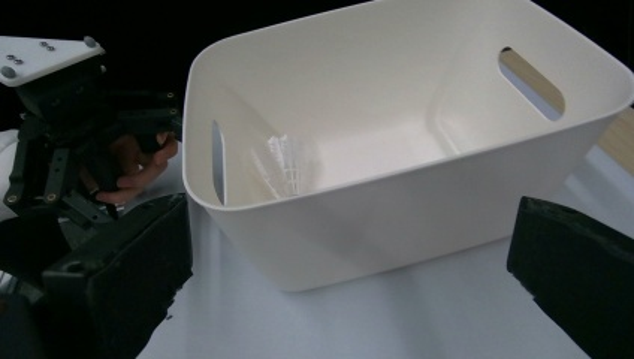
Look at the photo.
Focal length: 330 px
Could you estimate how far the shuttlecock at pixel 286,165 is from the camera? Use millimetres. The shuttlecock at pixel 286,165 sits 322 mm from the camera.
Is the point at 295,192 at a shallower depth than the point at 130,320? No
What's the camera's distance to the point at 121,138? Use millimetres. Along the camera's viewing axis, the point at 121,138 is 312 mm out.
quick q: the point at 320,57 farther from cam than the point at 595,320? Yes
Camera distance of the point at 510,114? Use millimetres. Along the camera's viewing axis, the point at 510,114 is 295 mm out.
